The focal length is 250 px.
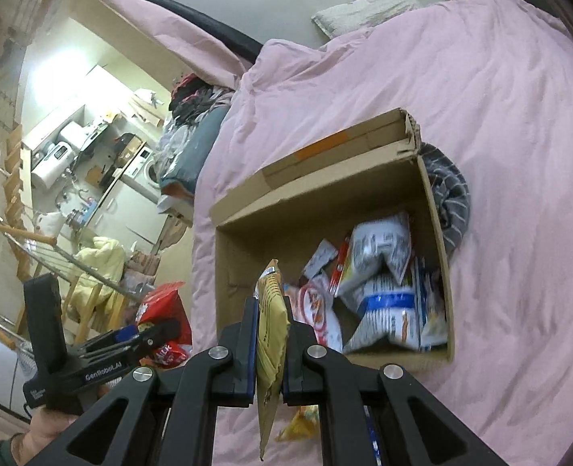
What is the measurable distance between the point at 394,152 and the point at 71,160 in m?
3.239

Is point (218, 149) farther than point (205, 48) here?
No

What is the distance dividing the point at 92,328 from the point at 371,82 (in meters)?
2.324

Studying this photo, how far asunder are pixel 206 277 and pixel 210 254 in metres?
0.057

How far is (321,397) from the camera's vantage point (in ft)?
0.206

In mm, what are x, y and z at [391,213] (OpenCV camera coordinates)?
(135, -26, 298)

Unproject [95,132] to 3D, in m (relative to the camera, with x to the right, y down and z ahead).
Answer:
(-2.311, -1.279, 2.184)

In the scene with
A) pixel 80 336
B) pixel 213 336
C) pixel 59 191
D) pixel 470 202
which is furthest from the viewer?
pixel 59 191

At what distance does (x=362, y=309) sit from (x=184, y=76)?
1.557 metres

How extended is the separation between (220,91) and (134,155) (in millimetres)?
2220

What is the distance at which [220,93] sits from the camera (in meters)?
0.890

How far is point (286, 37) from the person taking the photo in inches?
46.24

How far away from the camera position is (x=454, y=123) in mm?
332

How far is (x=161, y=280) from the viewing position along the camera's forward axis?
1997mm

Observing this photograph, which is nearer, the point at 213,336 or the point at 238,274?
the point at 238,274

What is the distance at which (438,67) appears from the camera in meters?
0.416

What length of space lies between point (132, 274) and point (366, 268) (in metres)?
2.319

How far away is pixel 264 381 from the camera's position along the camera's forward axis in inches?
2.92

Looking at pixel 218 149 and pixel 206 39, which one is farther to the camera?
pixel 206 39

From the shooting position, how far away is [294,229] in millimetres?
376

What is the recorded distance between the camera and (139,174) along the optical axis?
8.009 feet

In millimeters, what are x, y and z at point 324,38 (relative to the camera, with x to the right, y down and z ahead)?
(253, -1168, 1142)

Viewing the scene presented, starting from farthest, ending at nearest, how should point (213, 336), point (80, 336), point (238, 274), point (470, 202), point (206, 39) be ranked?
point (80, 336) → point (206, 39) → point (213, 336) → point (238, 274) → point (470, 202)
